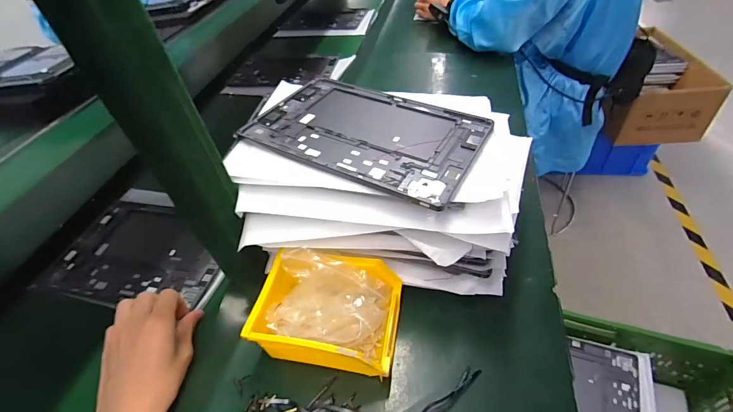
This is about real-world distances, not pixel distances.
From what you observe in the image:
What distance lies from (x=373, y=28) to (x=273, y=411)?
3.284ft

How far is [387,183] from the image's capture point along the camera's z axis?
0.35 m

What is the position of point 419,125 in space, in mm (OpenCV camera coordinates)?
(63, -96, 424)

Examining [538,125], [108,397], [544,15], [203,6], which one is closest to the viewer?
[108,397]

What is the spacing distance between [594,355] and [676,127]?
0.83 metres

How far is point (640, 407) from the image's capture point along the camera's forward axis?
75.0cm

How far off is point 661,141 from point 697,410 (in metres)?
0.82

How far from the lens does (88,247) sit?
53.9cm

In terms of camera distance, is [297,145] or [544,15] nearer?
[297,145]

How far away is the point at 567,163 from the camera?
1.06 meters

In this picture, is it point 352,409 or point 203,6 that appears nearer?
point 352,409

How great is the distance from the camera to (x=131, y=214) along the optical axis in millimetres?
578

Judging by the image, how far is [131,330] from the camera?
355mm

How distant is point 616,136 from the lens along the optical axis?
4.099ft

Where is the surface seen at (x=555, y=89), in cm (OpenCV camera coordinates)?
(50.6, -31.3, 95.5)

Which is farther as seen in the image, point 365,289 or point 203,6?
point 203,6

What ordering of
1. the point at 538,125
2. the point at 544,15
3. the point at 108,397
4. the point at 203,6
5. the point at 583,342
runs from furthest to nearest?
the point at 203,6
the point at 538,125
the point at 583,342
the point at 544,15
the point at 108,397

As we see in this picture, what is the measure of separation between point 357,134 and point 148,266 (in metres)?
0.36

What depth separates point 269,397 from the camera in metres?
0.36

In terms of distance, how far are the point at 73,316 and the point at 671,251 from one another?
1739 millimetres

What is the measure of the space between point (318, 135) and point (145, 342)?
27.5cm

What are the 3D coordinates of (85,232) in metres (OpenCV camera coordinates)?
(-0.437, 0.042, 0.553)

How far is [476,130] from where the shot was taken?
41.0cm
